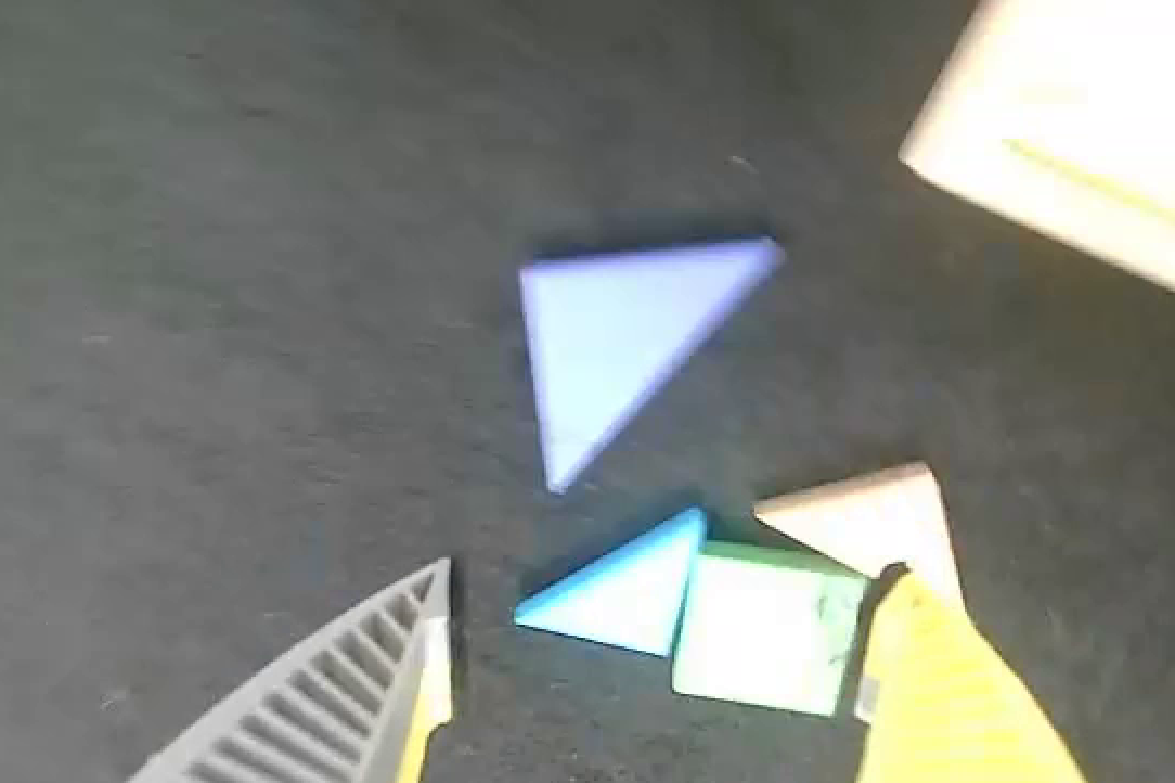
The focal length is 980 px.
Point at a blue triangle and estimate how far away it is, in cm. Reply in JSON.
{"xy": [618, 588], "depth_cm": 21.3}
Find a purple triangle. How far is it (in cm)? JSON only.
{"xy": [621, 330], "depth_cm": 19.8}
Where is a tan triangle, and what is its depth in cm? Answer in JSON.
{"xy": [870, 523], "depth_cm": 20.1}
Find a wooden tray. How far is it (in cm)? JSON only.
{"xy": [1098, 107], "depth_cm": 16.8}
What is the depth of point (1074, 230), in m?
0.177
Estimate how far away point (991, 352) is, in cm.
18.8
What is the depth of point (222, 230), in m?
0.203
